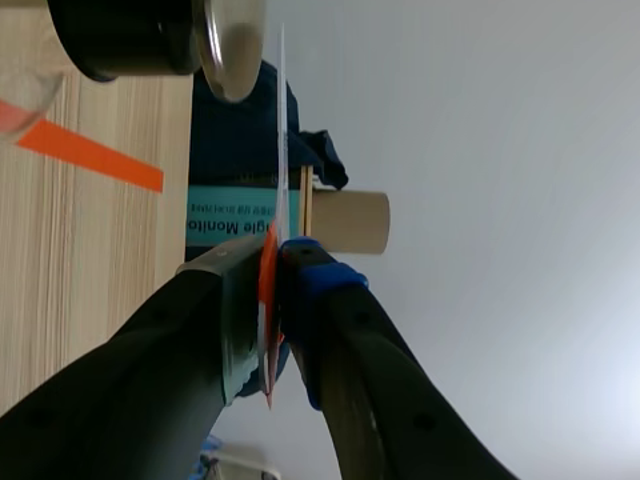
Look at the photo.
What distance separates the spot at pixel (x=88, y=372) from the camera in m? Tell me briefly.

About 0.07m from the camera.

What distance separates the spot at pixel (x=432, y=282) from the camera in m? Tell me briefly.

About 1.25m from the camera.

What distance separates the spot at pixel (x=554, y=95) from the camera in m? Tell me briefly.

About 0.92m from the camera.

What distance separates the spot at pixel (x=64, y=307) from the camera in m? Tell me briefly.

About 0.32m from the camera.

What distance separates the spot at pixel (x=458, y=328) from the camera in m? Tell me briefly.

About 1.35m from the camera.

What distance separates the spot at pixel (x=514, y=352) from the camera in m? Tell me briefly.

About 1.38m from the camera.

